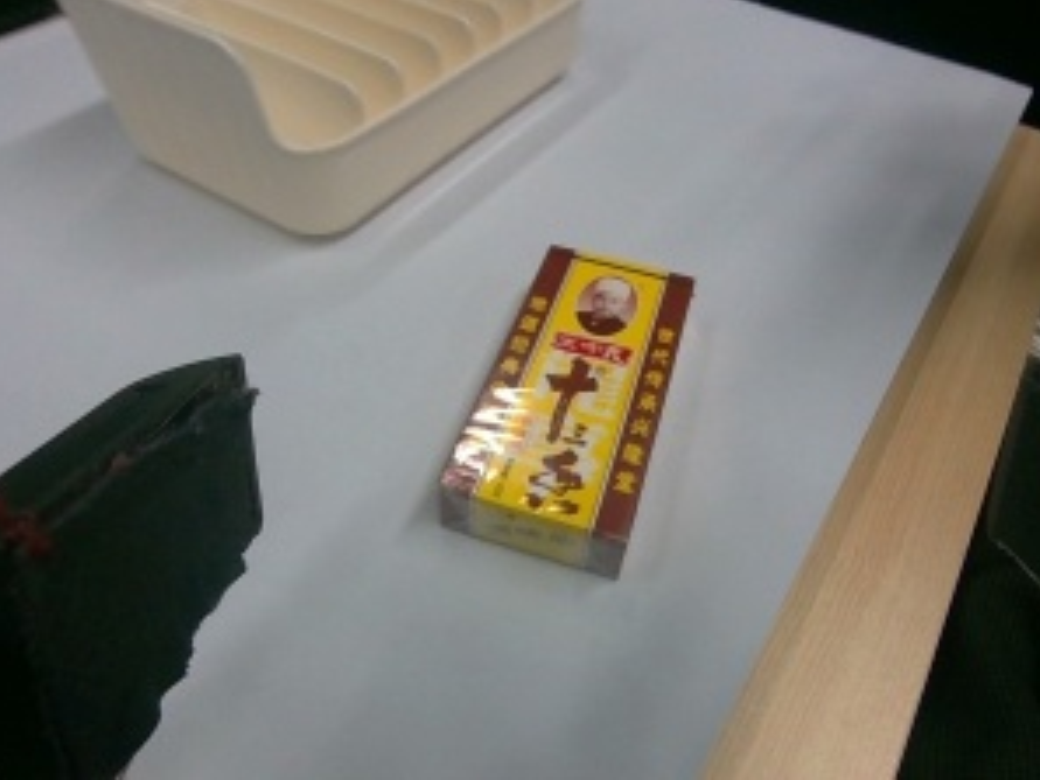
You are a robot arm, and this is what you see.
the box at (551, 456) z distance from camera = 9.1 inches
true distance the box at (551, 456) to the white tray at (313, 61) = 8.5 inches
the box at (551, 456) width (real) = 2.2 inches
